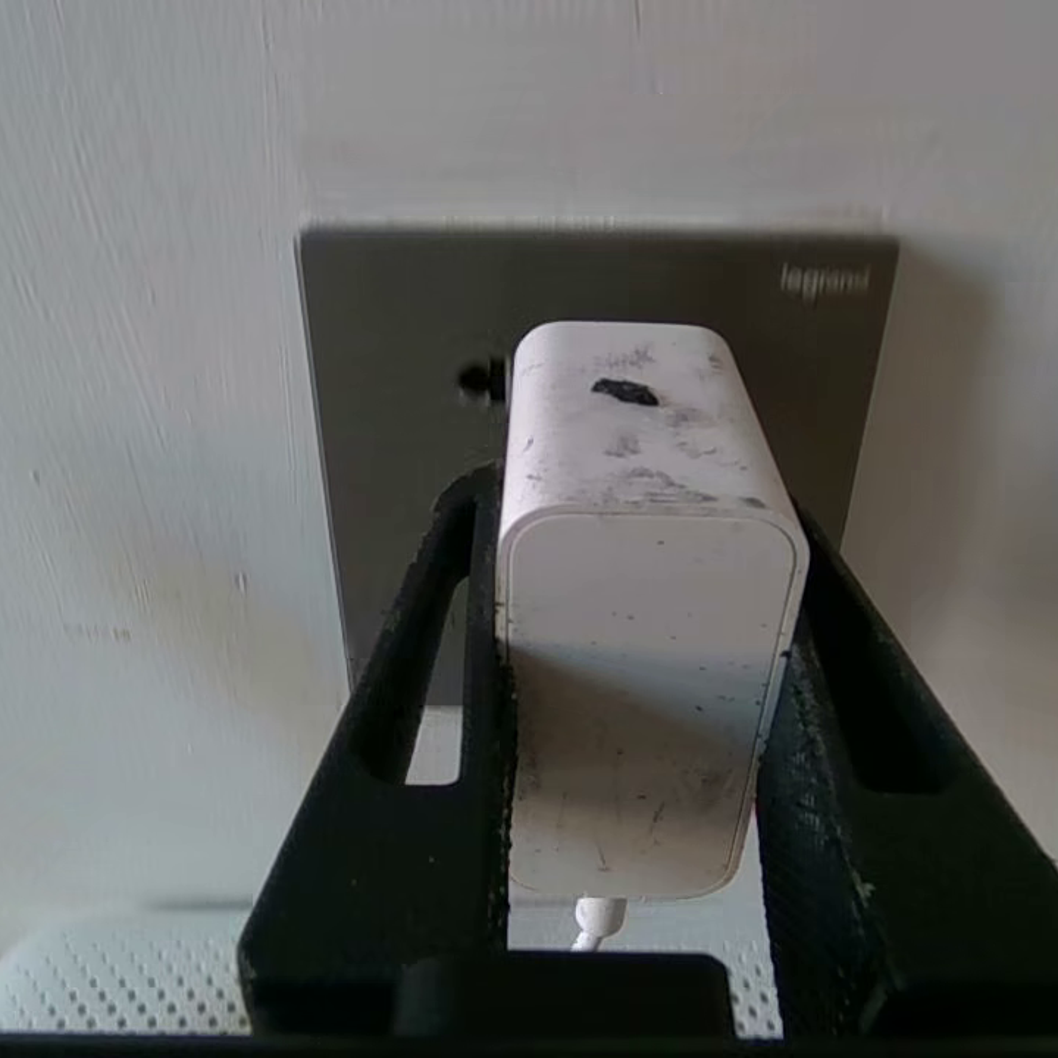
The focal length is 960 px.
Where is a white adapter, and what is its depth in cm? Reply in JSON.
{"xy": [648, 538], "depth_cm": 9.2}
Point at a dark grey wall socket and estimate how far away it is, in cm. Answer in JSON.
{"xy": [426, 299], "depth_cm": 15.7}
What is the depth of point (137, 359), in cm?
16.8
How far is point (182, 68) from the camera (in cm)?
14.7
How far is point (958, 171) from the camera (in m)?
0.155
